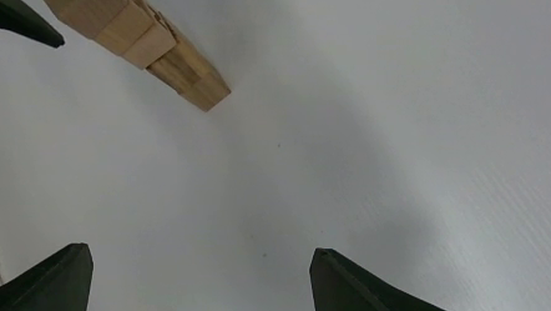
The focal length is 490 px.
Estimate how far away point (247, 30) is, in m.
0.427
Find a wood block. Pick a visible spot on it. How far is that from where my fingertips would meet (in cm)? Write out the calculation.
Where the fingertips would meet: pixel (196, 262), depth ≈ 14.9 cm
Wood block: pixel (185, 69), depth ≈ 35.0 cm
Forward = object depth - fingertip depth = 35.0 - 14.9 = 20.1 cm
Right of the fingertips ≈ -1.2 cm
Down from the fingertips ≈ -10.8 cm
Total distance = √(forward² + right² + down²) = √(20.1² + (-1.2)² + (-10.8)²) = 22.8 cm
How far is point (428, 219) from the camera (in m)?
0.364
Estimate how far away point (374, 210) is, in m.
0.378
